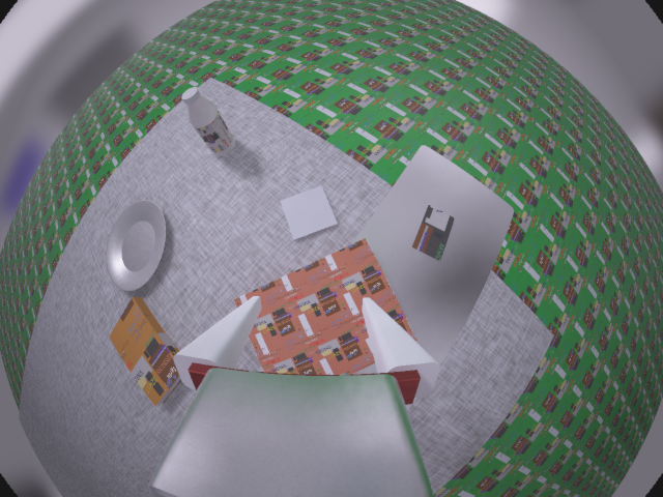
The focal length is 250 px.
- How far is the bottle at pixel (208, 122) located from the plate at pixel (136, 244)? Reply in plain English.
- I get 0.292 meters.
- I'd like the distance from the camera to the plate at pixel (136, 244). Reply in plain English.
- Somewhere near 0.410 meters.
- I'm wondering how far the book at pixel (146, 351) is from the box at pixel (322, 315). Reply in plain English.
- Roughly 0.333 meters.
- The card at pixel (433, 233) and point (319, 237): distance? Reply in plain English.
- ~0.191 meters
